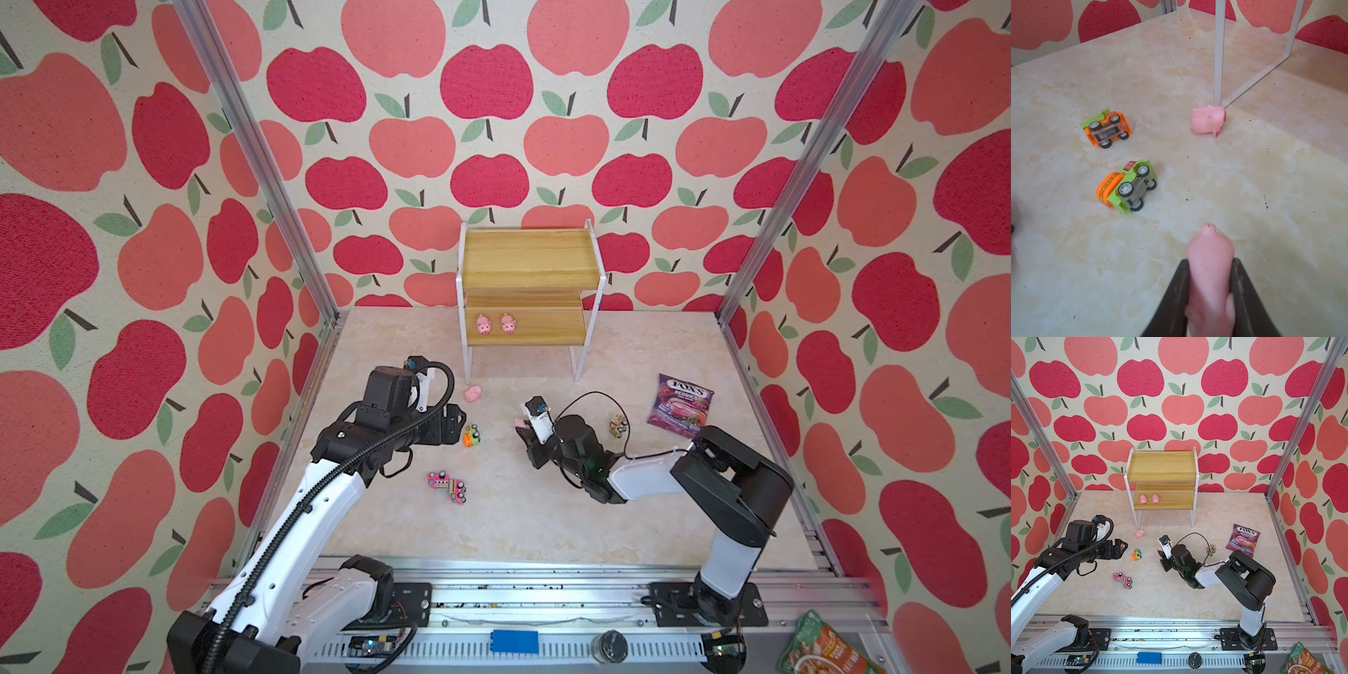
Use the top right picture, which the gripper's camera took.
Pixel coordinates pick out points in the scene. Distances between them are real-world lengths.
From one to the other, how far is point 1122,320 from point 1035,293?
7.4 cm

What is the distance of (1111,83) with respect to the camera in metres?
0.35

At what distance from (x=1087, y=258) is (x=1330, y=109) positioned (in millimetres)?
327

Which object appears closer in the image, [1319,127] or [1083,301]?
[1083,301]

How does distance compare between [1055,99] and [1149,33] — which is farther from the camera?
[1149,33]

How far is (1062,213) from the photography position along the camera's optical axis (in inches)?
8.27

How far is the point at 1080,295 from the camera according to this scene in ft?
0.54

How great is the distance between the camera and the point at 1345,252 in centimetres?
14.2

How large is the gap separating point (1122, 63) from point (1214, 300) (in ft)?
1.33

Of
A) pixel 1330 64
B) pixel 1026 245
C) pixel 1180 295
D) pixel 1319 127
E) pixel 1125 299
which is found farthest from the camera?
pixel 1330 64

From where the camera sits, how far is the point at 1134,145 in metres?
0.25

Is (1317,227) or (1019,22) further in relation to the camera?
(1019,22)

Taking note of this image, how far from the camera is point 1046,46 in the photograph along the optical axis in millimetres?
489

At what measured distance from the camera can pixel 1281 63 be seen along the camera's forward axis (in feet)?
1.04

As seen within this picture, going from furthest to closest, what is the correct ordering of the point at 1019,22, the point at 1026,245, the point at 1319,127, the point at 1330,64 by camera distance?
the point at 1019,22, the point at 1330,64, the point at 1319,127, the point at 1026,245

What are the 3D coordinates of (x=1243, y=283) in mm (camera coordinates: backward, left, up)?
(-73, -25, -42)

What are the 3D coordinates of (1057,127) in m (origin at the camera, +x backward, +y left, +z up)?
(-0.291, 0.164, 0.054)

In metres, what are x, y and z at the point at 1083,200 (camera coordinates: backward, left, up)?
(-0.214, 0.095, -0.030)

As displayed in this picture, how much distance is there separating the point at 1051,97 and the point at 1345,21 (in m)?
0.53

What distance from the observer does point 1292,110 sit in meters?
0.24

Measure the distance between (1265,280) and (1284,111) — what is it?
20.3cm

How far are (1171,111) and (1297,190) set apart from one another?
0.19 meters

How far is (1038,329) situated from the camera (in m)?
0.16
